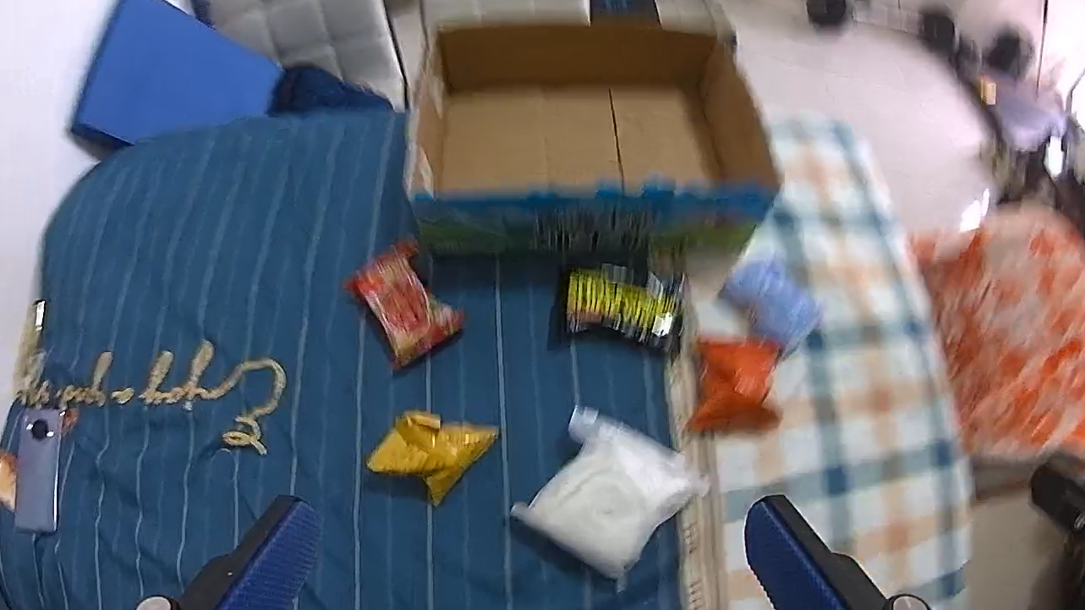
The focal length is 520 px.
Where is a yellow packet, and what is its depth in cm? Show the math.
Location: (435, 452)
Opposite edges: (395, 421), (463, 473)
Size in the image = √((463 - 395)² + (473 - 421)²) = 86 px
True size ≈ 7.1 cm
Distance from the camera = focal length × true size / size in the image = 520 × 7.1 / 86 = 42.9 cm
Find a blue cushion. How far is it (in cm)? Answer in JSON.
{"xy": [164, 67], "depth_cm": 60.4}
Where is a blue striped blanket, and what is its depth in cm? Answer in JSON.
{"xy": [206, 244], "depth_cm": 50.0}
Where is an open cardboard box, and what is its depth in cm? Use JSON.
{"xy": [578, 109], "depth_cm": 58.6}
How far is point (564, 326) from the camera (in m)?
0.479
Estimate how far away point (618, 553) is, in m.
0.365
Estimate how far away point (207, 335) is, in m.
0.466
